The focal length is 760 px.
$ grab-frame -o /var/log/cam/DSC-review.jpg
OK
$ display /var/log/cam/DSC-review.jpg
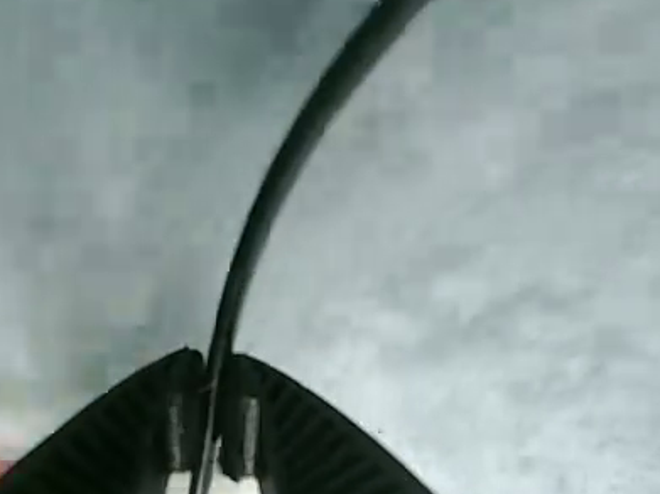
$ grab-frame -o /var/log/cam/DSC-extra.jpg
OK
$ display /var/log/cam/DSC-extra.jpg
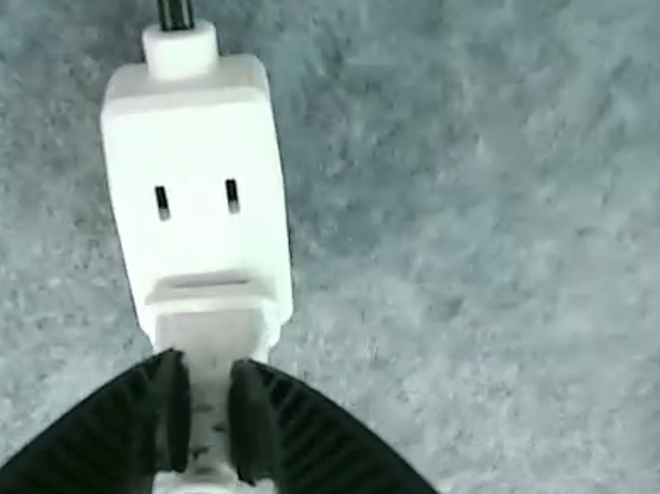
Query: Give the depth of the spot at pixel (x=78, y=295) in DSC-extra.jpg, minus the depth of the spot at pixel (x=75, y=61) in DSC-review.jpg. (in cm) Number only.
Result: 2.9
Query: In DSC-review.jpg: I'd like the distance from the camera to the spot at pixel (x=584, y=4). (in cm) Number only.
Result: 10.3
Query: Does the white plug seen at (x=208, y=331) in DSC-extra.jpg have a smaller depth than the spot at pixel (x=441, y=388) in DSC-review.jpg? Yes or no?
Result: yes
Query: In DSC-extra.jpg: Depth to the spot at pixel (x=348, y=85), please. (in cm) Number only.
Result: 15.5
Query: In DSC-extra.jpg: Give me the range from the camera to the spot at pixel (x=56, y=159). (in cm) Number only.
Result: 14.3
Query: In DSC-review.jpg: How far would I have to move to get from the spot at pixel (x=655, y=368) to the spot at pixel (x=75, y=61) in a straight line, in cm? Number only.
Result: 12.9
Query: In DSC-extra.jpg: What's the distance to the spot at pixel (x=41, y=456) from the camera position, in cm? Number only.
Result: 9.7
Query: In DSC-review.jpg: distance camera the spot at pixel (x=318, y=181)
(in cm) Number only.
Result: 13.8
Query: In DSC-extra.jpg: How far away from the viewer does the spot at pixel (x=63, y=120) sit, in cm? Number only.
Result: 14.1
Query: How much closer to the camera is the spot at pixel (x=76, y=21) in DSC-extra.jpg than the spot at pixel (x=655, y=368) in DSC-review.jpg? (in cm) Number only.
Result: 2.9
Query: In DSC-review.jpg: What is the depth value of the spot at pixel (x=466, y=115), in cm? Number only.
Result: 12.1
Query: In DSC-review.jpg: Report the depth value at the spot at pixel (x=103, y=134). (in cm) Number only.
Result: 13.7
